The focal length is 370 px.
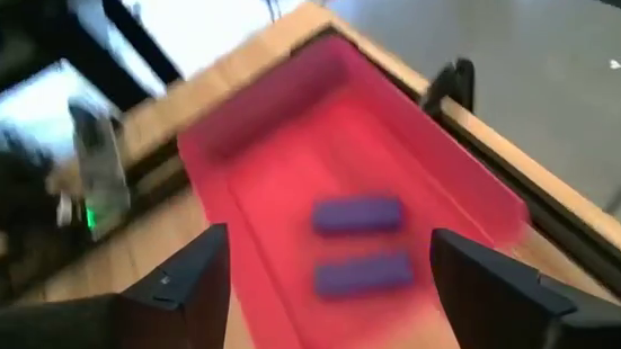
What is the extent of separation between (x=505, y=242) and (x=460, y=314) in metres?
0.175

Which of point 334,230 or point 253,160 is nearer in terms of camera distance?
point 334,230

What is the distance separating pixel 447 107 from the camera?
13.32 inches

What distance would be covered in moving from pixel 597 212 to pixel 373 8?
6.183 feet

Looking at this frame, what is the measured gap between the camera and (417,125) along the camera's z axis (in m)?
0.295

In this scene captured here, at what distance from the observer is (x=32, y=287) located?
39.0 cm

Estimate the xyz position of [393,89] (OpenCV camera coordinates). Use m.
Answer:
(0.070, -0.071, 0.303)

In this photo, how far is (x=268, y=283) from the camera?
0.312m

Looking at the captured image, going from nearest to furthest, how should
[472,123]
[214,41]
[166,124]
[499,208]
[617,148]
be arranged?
[499,208]
[472,123]
[166,124]
[617,148]
[214,41]

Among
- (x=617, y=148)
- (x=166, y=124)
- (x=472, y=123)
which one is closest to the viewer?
(x=472, y=123)

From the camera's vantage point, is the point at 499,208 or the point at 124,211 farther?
the point at 124,211

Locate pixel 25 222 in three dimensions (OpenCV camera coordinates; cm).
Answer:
(-26.9, 4.5, 34.8)

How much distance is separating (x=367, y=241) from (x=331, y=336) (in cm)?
8.0

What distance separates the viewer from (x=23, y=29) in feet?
1.968

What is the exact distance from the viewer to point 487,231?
0.890 feet

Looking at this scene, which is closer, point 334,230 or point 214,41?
point 334,230

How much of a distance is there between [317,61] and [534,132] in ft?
3.864

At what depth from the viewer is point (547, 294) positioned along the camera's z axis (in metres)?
0.065

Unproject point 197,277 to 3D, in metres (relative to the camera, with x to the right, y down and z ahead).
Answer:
(-0.022, 0.020, 0.072)

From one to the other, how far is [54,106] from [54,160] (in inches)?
65.99

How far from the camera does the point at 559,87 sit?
1.322m

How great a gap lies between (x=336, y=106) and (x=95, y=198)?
28.0cm

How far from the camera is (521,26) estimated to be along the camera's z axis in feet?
5.051
